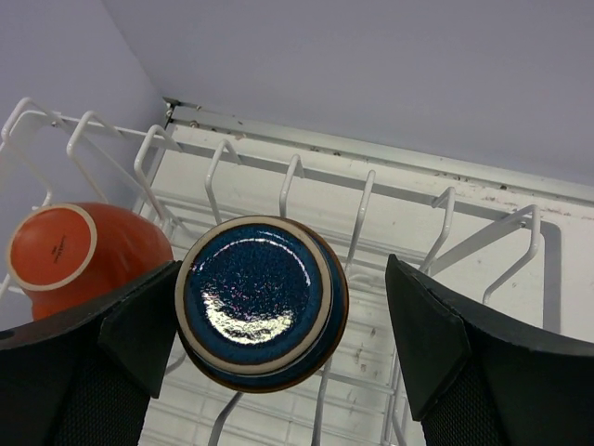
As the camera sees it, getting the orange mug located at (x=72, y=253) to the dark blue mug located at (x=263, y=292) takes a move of 0.082 m right, 0.010 m down and 0.032 m back.
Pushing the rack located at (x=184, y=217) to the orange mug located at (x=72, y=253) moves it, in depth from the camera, closer
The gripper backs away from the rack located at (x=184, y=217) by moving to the right.
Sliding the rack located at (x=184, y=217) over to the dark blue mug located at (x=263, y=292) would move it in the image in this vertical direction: down.
